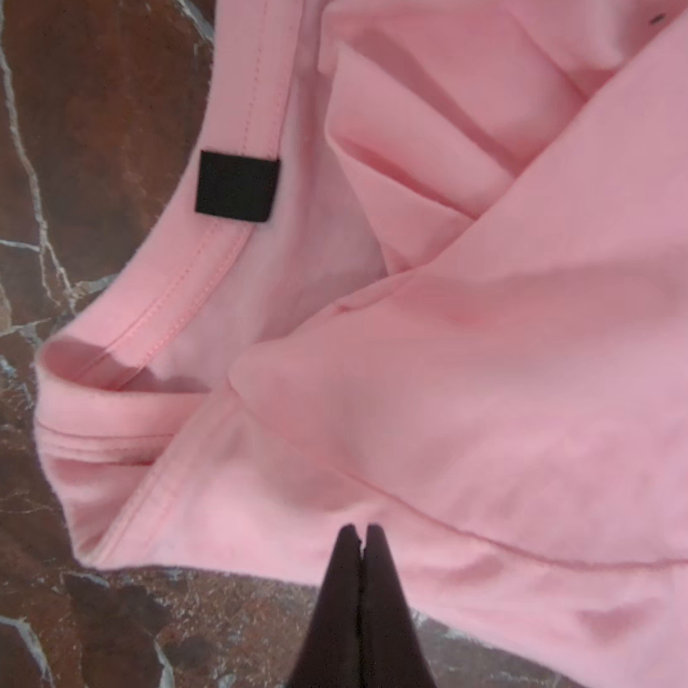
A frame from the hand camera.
Q1. Would the horizontal pixel coordinate of the centre be larger than that of the black tag at pixel 237,187? Answer in JSON.
A1. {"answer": "yes"}

Q2. Which side of the collar would you tap to send it toward the middle of the picture, left or right? Answer in JSON.
A2. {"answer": "left"}

Q3. If objects in the photo were listed from top to bottom, which of the black tag at pixel 237,187 or the collar would come earlier? Answer in JSON.
A3. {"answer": "the black tag"}

Q4. If you faced the camera, which of your ears, left or right, would be nearer to the collar? Answer in JSON.
A4. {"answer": "right"}

Q5. If detections are sorted by top-left-origin y in descending order, which comes first, the black tag at pixel 237,187 or the collar? Answer in JSON.
A5. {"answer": "the collar"}

